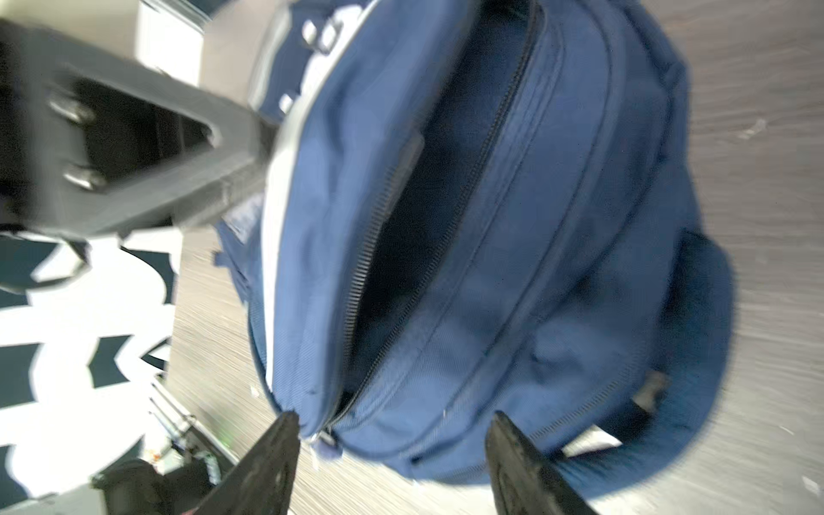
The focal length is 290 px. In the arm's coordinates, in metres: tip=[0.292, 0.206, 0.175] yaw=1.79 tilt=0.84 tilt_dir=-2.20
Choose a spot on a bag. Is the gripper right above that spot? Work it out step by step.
Bag: pixel (479, 242)
Spot straight below the gripper: (517, 350)
Offset right in the image ≈ 0.013 m (measured in the arm's xy plane; from this camera angle, the point appears left of the landing spot)
Offset up in the image ≈ 0.062 m
Image right, in the arm's axes = (cos(yaw), sin(yaw)) = (cos(1.79), sin(1.79)) = (-0.217, 0.976)
Image up, in the arm's axes = (-sin(yaw), cos(yaw)) = (-0.976, -0.217)
Move = offset right × image right + offset up × image up = 0.013 × (-0.217, 0.976) + 0.062 × (-0.976, -0.217) = (-0.063, -0.001) m
New position = tip + move = (0.292, 0.206) + (-0.063, -0.001) = (0.229, 0.205) m
Distance to move = √((-0.063)² + (-0.001)²) = 0.063 m
Lined up (within 0.02 m)? 0.063 ≥ 0.02, so no
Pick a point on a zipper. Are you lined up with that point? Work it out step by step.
Zipper: pixel (502, 110)
Spot straight below the gripper: (517, 350)
Offset right in the image ≈ 0.028 m (measured in the arm's xy plane; from this camera angle, the point appears left of the landing spot)
Offset up in the image ≈ 0.113 m
Image right, in the arm's axes = (cos(yaw), sin(yaw)) = (cos(1.79), sin(1.79)) = (-0.217, 0.976)
Image up, in the arm's axes = (-sin(yaw), cos(yaw)) = (-0.976, -0.217)
Move = offset right × image right + offset up × image up = 0.028 × (-0.217, 0.976) + 0.113 × (-0.976, -0.217) = (-0.116, 0.003) m
New position = tip + move = (0.292, 0.206) + (-0.116, 0.003) = (0.176, 0.209) m
Distance to move = √((-0.116)² + 0.003²) = 0.116 m
Lined up (within 0.02 m)? 0.116 ≥ 0.02, so no
